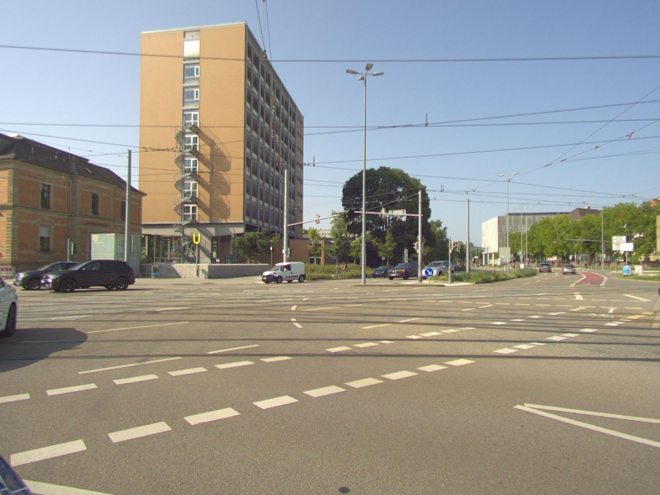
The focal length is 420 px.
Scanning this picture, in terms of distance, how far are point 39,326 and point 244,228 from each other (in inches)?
2147

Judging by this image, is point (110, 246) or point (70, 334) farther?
point (110, 246)

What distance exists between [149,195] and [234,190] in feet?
46.8

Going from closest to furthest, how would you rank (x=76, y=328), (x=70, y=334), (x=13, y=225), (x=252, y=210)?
(x=70, y=334) < (x=76, y=328) < (x=13, y=225) < (x=252, y=210)

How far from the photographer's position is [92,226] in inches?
1844

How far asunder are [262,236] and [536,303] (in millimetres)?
48789

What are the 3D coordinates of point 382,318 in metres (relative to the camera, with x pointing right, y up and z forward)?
(1.55, -2.07, 12.51)

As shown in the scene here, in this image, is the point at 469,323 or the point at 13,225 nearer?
the point at 469,323

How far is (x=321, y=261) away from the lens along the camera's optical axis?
67070 mm

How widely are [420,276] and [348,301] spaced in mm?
16586

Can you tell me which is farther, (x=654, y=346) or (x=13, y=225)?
(x=13, y=225)

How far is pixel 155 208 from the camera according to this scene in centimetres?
6587

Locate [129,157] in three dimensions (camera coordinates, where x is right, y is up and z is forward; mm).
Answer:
(-15939, 6937, 32529)

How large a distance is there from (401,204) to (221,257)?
32.5 meters

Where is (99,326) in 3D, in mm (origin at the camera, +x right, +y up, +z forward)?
(-5955, -1985, 10568)

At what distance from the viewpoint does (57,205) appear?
4316 cm

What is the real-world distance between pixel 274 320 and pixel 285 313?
4.93 feet

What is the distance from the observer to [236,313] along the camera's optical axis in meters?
13.5

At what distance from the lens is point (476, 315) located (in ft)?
44.1

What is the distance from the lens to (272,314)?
13096mm

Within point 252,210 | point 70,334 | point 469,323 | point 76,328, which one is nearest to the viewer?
point 70,334

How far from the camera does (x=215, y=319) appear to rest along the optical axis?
38.5 feet

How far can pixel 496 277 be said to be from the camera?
126 feet
